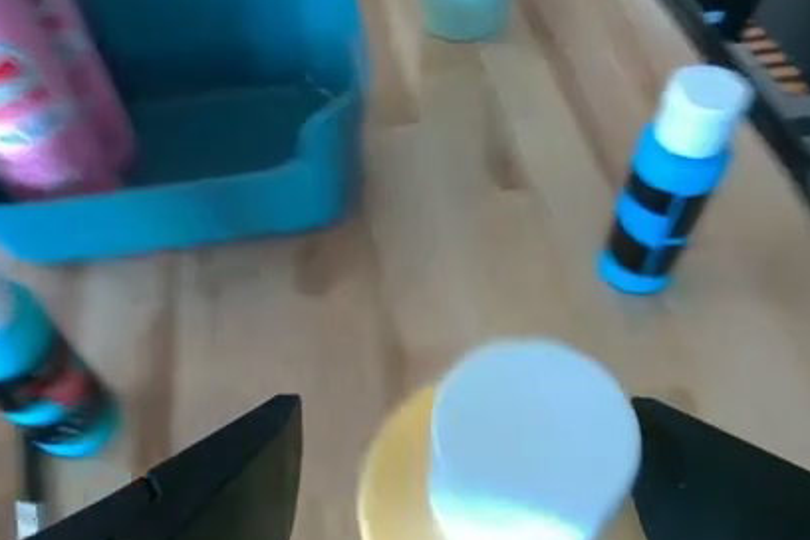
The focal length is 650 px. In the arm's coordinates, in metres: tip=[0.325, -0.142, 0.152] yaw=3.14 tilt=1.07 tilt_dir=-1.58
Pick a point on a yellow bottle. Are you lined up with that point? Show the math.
Yellow bottle: at (505, 499)
Going straight down, the gripper lands at: (464, 438)
Offset right in the image ≈ 0.002 m
Offset up in the image ≈ -0.023 m
Image right, in the arm's axes = (cos(yaw), sin(yaw)) = (cos(3.14), sin(3.14)) = (-1.000, 0.002)
Image up, in the arm's axes = (-sin(yaw), cos(yaw)) = (-0.002, -1.000)
Move = offset right × image right + offset up × image up = 0.002 × (-1.000, 0.002) + (-0.023) × (-0.002, -1.000) = (-0.002, 0.023) m
New position = tip + move = (0.325, -0.142) + (-0.002, 0.023) = (0.323, -0.119) m
Length of the move = √((-0.002)² + 0.023²) = 0.023 m
Lined up (within 0.02 m)? 0.023 ≥ 0.02, so no
